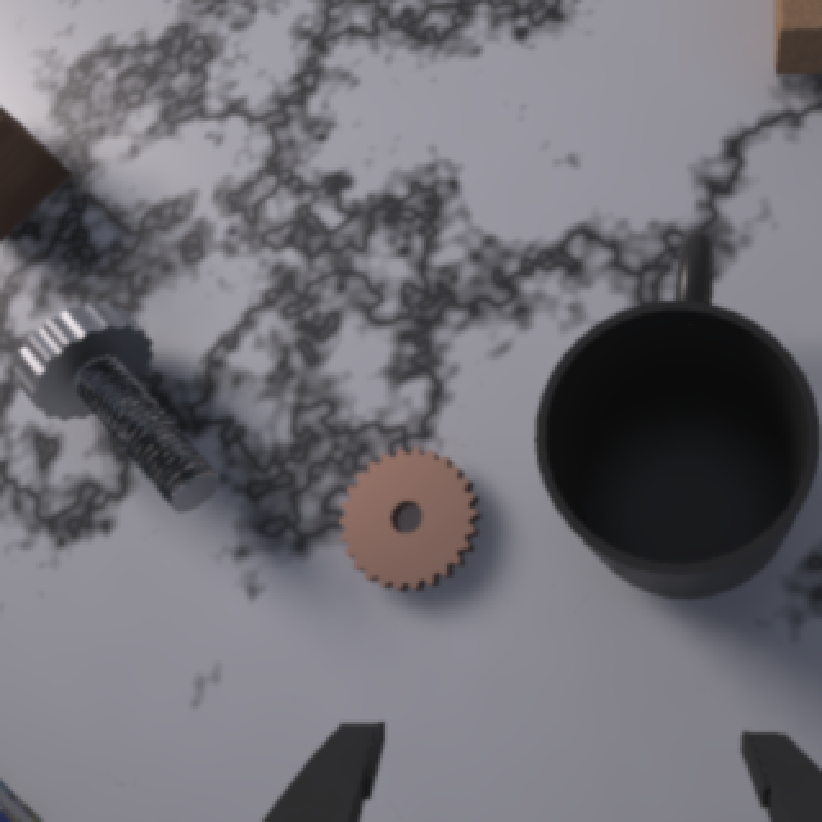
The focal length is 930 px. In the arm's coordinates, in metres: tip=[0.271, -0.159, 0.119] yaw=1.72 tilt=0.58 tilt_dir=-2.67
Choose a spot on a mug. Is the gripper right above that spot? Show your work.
Mug: at (679, 440)
Where the gripper would land: (629, 710)
Offset right in the image ≈ 0.019 m
Offset up in the image ≈ 0.091 m
Image right, in the arm's axes = (cos(yaw), sin(yaw)) = (cos(1.72), sin(1.72)) = (-0.149, 0.989)
Image up, in the arm's axes = (-sin(yaw), cos(yaw)) = (-0.989, -0.149)
Move = offset right × image right + offset up × image up = 0.019 × (-0.149, 0.989) + 0.091 × (-0.989, -0.149) = (-0.093, 0.005) m
New position = tip + move = (0.271, -0.159) + (-0.093, 0.005) = (0.178, -0.154) m
Distance to move = √((-0.093)² + 0.005²) = 0.093 m
Lined up (within 0.02 m)? 0.093 ≥ 0.02, so no
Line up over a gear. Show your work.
Gear: at (435, 530)
Where the gripper would land: (629, 710)
Offset right in the image ≈ -0.068 m
Offset up in the image ≈ 0.059 m
Image right, in the arm's axes = (cos(yaw), sin(yaw)) = (cos(1.72), sin(1.72)) = (-0.149, 0.989)
Image up, in the arm's axes = (-sin(yaw), cos(yaw)) = (-0.989, -0.149)
Move = offset right × image right + offset up × image up = -0.068 × (-0.149, 0.989) + 0.059 × (-0.989, -0.149) = (-0.048, -0.076) m
New position = tip + move = (0.271, -0.159) + (-0.048, -0.076) = (0.223, -0.235) m
Distance to move = √((-0.048)² + (-0.076)²) = 0.090 m
Already lined up (within 0.02 m)? 0.090 ≥ 0.02, so no
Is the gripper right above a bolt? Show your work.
Bolt: at (98, 376)
Where the gripper would land: (629, 710)
Offset right in the image ≈ -0.196 m
Offset up in the image ≈ 0.113 m
Image right, in the arm's axes = (cos(yaw), sin(yaw)) = (cos(1.72), sin(1.72)) = (-0.149, 0.989)
Image up, in the arm's axes = (-sin(yaw), cos(yaw)) = (-0.989, -0.149)
Move = offset right × image right + offset up × image up = -0.196 × (-0.149, 0.989) + 0.113 × (-0.989, -0.149) = (-0.083, -0.211) m
New position = tip + move = (0.271, -0.159) + (-0.083, -0.211) = (0.188, -0.370) m
Distance to move = √((-0.083)² + (-0.211)²) = 0.227 m
Lined up (within 0.02 m)? 0.227 ≥ 0.02, so no
